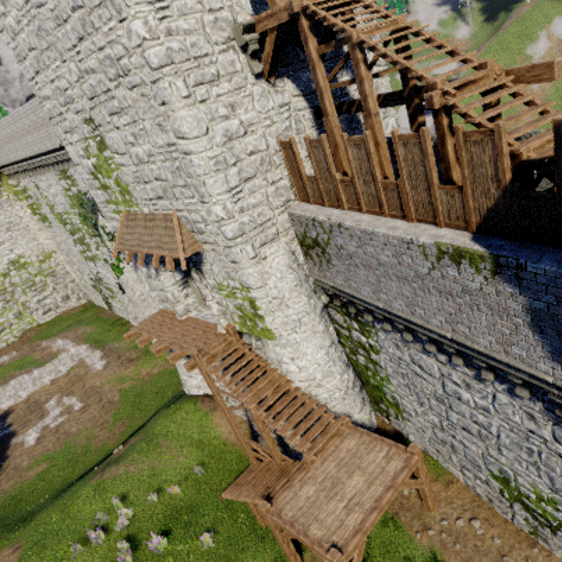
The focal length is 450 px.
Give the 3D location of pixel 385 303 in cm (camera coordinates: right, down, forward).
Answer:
(304, 65, 1247)

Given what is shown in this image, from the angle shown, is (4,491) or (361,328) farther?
(4,491)

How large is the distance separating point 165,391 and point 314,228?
709 inches

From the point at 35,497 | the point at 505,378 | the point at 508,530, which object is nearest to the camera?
the point at 505,378

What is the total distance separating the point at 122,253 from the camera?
3106 centimetres

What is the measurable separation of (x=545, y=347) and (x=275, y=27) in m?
11.2

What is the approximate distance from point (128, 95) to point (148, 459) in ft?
51.0

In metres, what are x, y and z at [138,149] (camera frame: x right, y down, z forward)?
(-4.51, -4.25, 15.77)

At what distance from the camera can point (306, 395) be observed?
15950mm

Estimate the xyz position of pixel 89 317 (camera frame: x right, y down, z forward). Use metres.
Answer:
(-16.26, 3.31, 41.72)

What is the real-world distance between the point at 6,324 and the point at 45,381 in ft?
35.4

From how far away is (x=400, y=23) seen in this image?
11.1 m

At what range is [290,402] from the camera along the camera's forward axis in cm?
1681

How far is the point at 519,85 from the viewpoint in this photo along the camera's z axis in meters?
8.95

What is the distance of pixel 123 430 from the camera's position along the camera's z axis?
26347 mm

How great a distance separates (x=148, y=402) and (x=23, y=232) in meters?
23.5

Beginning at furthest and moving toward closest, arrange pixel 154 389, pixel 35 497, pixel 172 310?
pixel 154 389 > pixel 35 497 > pixel 172 310

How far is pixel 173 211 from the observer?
16.2 metres

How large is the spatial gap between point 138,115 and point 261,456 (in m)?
13.1

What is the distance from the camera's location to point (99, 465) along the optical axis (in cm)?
2334

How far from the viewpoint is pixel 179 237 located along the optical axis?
626 inches

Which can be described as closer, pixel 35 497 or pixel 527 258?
pixel 527 258
